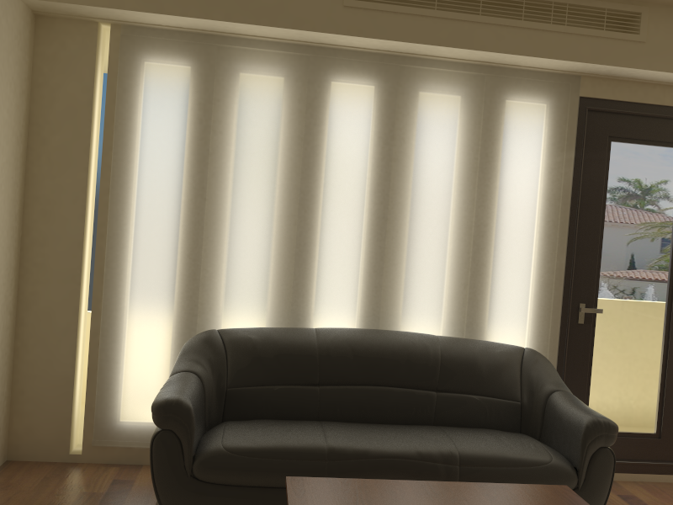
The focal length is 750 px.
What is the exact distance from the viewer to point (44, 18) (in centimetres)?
439

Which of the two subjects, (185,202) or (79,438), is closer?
(185,202)

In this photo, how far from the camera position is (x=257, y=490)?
354 centimetres

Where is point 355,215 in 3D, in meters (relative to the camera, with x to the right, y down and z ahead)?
(0.12, -0.23, 4.58)

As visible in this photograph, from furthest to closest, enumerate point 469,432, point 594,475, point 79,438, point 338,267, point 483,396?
point 79,438 > point 338,267 > point 483,396 > point 469,432 > point 594,475

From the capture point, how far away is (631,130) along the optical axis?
477 centimetres

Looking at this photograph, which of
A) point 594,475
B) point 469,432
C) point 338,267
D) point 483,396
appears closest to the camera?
point 594,475

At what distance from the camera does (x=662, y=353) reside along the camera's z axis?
486 centimetres

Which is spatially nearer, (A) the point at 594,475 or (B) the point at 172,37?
(A) the point at 594,475

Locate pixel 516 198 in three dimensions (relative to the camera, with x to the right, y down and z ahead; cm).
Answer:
(113, -34, 467)

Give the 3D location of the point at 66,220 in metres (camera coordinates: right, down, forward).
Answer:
(-1.58, -0.18, 4.44)

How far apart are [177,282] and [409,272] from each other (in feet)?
4.62

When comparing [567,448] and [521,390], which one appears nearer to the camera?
[567,448]

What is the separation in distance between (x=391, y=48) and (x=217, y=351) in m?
2.05

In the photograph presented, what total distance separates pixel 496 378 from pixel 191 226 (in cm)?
200

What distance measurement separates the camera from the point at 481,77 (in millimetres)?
4627

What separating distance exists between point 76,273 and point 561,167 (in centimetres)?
304

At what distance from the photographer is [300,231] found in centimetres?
455

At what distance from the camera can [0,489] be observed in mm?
3978

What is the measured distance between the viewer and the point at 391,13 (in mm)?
4280

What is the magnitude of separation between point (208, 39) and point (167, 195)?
3.12 feet

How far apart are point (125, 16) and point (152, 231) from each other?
1.23 m

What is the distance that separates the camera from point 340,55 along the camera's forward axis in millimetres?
4540
